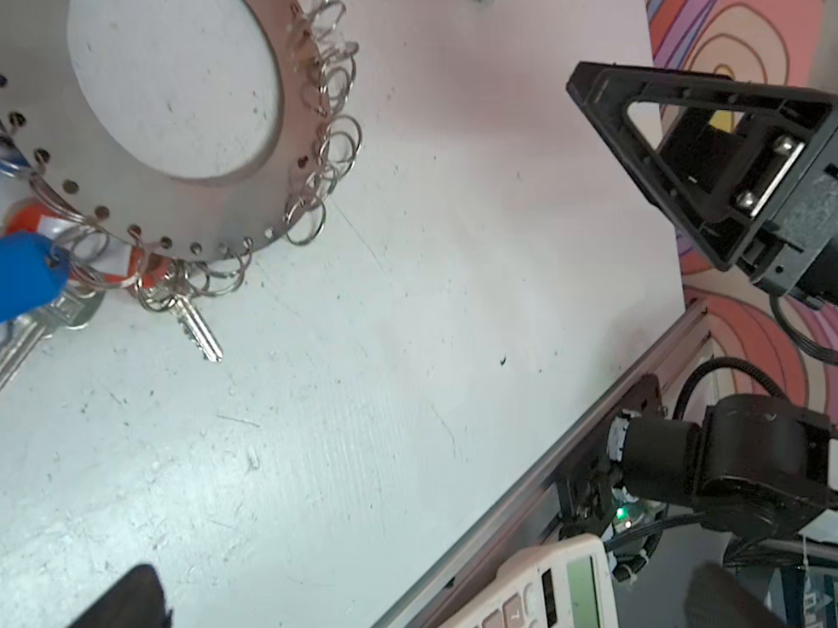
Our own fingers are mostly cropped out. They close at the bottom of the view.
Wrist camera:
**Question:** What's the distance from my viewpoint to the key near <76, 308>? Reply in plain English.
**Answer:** Roughly 19.2 cm.

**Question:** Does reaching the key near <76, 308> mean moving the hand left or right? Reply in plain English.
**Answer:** Should be left.

